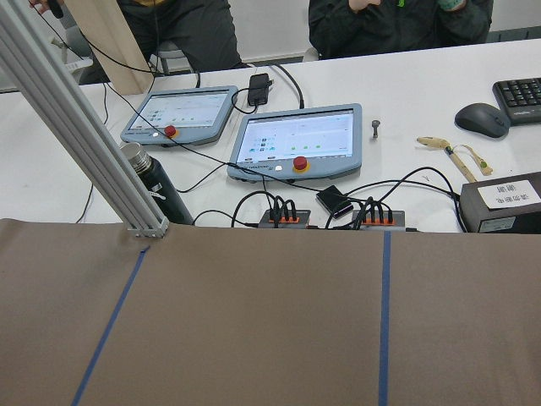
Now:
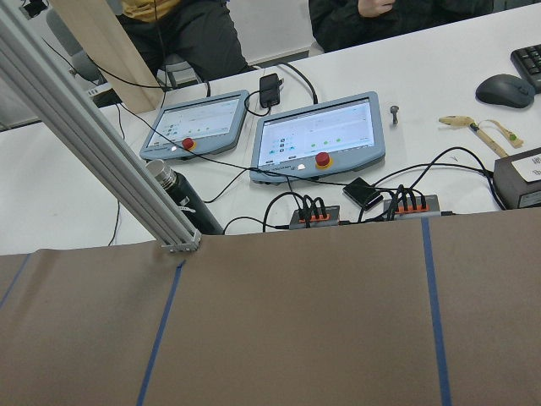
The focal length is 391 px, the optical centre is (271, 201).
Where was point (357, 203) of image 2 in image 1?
[328, 210]
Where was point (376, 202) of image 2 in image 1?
[346, 211]
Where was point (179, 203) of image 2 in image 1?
[151, 189]
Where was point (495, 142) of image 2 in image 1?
[467, 167]
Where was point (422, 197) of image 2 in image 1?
[389, 211]
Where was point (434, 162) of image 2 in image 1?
[406, 179]
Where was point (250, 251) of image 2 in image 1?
[215, 244]
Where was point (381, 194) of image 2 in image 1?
[352, 204]
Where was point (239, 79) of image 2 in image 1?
[230, 74]
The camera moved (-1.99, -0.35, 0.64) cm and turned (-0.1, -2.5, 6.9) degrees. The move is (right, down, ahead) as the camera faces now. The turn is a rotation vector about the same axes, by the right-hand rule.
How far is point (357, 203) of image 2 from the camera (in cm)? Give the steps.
In image 1: (328, 210)
Lens distortion: small
Corrected for the turn = (328, 210) rotated by (0.1, 2.5, -6.9) degrees = (346, 201)
Disparity in x = 346 - 357 = -11 px
Pixels from centre = 346 - 271 = 75 px
Depth = (focal length * move right - pixels from centre * move ahead) / disparity = (391 * (-1.99) - 75 * 0.64) / (-11) = (-778.09 - 48) / (-11) = -826.09 / (-11) = 75.1 cm
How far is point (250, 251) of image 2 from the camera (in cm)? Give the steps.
In image 1: (215, 244)
Lens distortion: small
Corrected for the turn = (215, 244) rotated by (0.1, 2.5, -6.9) degrees = (238, 248)
Disparity in x = 238 - 250 = -12 px
Pixels from centre = 238 - 271 = -33 px
Depth = (focal length * move right - pixels from centre * move ahead) / disparity = (391 * (-1.99) - (-33) * 0.64) / (-12) = (-778.09 - (-21.12)) / (-12) = -756.97 / (-12) = 63.1 cm
